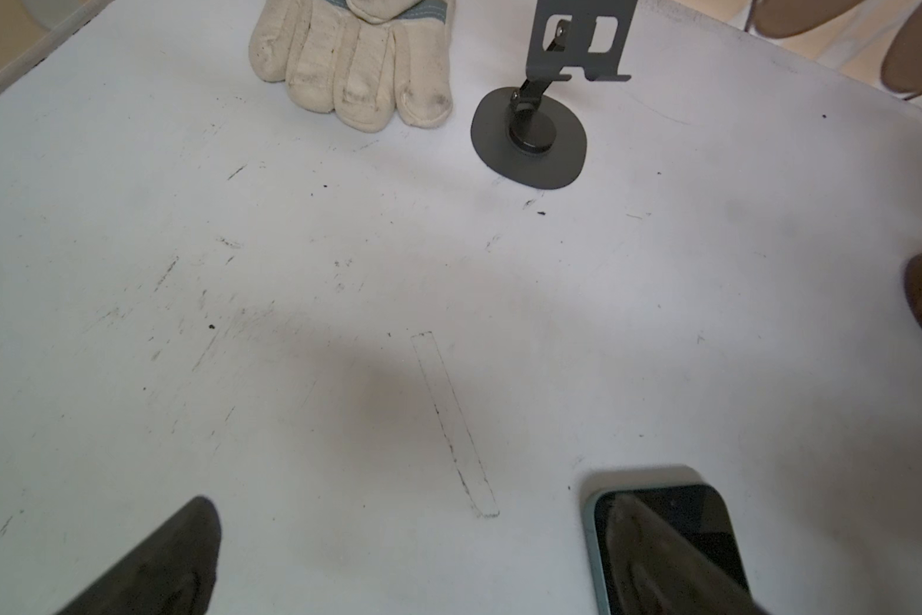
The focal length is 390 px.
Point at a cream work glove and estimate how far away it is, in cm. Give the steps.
Pixel: (356, 18)
Endpoints: (251, 37), (448, 37)
Apparent span = 448 - 251 = 197 px
True span ≈ 13.4 cm
Distance = focal length × true span / apparent span = 390 × 13.4 / 197 = 26.5 cm
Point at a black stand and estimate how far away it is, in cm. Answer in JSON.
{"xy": [529, 136], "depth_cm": 26.9}
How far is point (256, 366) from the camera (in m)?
0.196
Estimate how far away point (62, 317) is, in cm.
19.3
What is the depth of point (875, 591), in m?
0.194
